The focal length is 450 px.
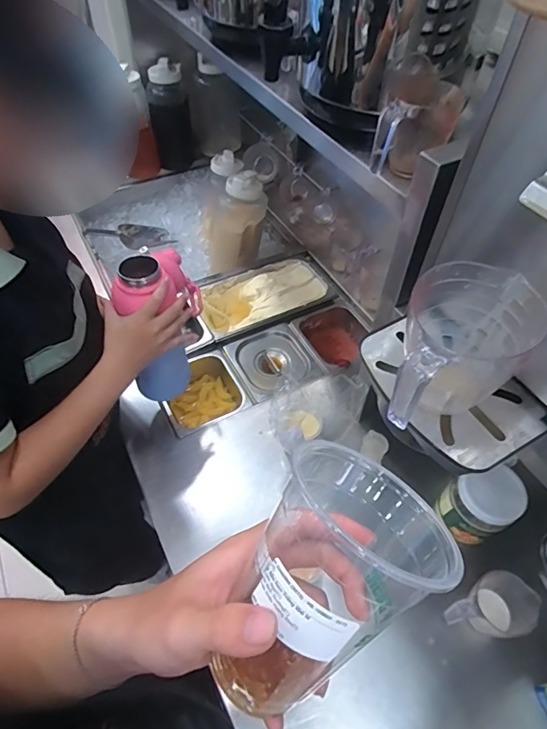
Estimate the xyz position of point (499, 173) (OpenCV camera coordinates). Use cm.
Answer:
(22.2, -18.8, 44.6)

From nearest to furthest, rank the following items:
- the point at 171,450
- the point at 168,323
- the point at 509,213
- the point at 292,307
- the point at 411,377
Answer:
the point at 411,377, the point at 509,213, the point at 168,323, the point at 171,450, the point at 292,307

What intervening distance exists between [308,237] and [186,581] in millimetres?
1058

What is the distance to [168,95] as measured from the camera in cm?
117.4

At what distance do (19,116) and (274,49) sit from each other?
32.4 cm

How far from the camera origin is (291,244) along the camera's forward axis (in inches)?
46.19

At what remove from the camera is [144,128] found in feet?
3.920

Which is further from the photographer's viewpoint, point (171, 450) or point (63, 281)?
point (171, 450)

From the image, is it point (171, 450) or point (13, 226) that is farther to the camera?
point (171, 450)

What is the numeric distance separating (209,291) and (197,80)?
0.579 meters

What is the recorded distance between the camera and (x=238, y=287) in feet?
3.552

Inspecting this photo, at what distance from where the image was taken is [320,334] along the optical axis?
1.068 metres

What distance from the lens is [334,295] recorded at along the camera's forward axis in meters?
1.049

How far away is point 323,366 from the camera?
936 mm

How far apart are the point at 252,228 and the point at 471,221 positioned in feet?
2.313

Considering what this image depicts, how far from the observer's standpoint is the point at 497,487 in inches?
25.04

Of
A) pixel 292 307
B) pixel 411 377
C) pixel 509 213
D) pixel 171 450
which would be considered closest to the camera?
pixel 411 377

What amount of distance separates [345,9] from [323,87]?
8.4 cm

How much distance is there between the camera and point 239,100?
1259 millimetres

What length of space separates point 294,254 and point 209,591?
3.222 ft

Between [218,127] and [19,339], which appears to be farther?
[218,127]

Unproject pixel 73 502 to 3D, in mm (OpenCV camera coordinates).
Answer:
(-364, 250, 824)

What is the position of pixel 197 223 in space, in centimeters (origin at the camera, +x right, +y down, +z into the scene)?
(-21.8, -40.1, 129.3)
